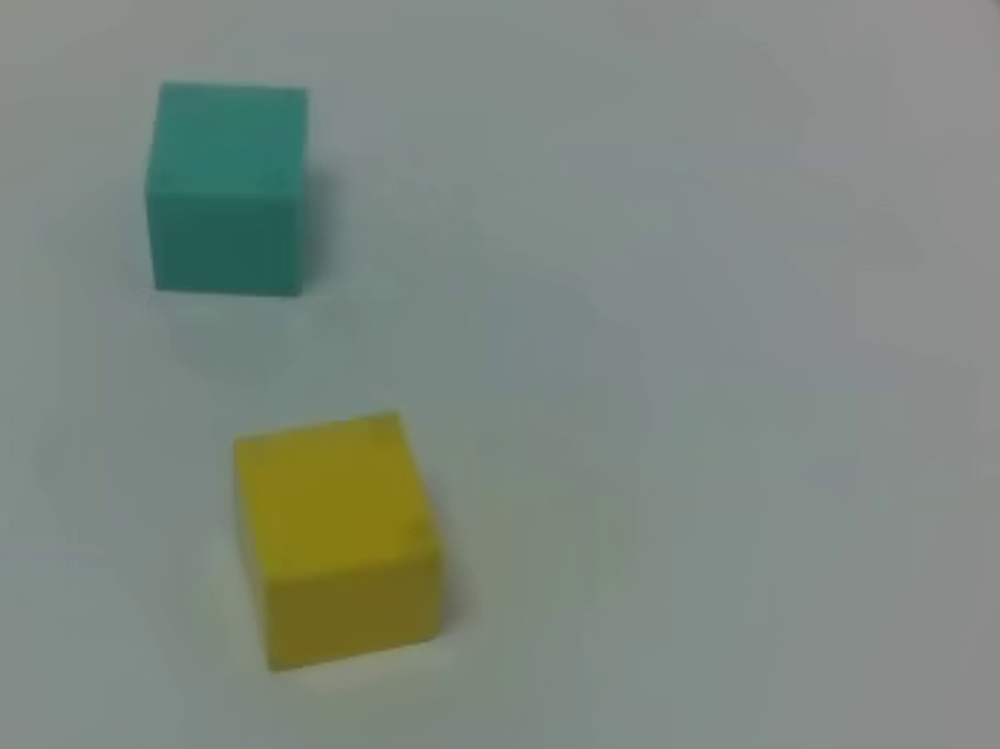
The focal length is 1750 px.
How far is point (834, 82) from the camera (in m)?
0.562
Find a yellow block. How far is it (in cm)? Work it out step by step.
Position in the image: (338, 537)
Endpoints: (321, 425), (363, 652)
Apparent span = sqrt((363 - 321)^2 + (652 - 425)^2) = 231 px
Actual span: about 5.5 cm
Distance = focal length * actual span / apparent span = 1750 * 5.5 / 231 = 41.7 cm
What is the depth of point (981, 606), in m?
0.433
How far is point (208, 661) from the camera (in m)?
0.420
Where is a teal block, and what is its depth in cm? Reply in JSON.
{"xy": [231, 188], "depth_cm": 47.0}
